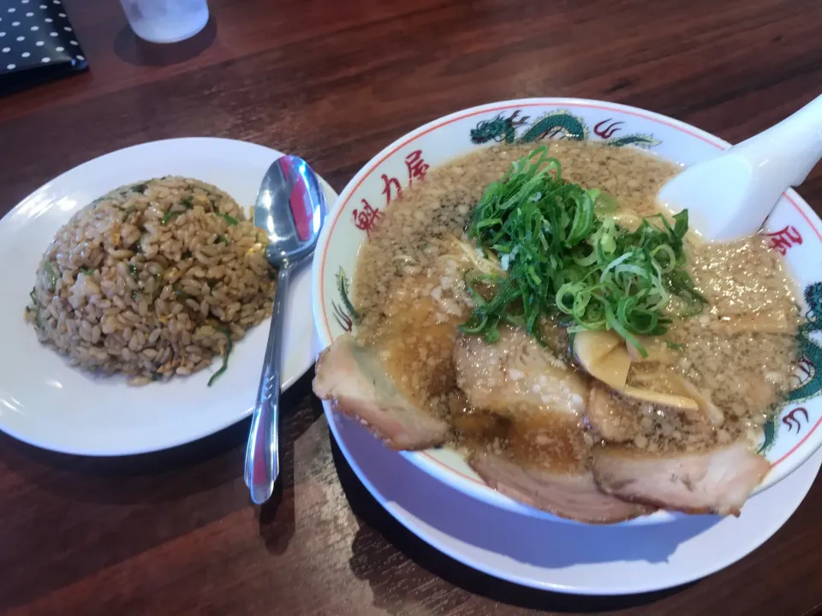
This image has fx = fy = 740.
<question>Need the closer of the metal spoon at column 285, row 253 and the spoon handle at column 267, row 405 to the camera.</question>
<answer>Pretty sure it's the spoon handle.</answer>
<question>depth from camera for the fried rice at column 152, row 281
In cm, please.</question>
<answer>Maybe 32.6 centimeters.</answer>
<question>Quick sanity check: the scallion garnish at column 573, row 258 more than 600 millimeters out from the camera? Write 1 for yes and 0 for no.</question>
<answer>0</answer>
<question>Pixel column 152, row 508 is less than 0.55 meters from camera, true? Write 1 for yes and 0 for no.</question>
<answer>1</answer>
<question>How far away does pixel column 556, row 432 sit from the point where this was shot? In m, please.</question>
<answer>About 0.259 meters from the camera.</answer>
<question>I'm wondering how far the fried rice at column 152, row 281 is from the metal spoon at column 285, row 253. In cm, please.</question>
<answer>6.1 centimeters</answer>
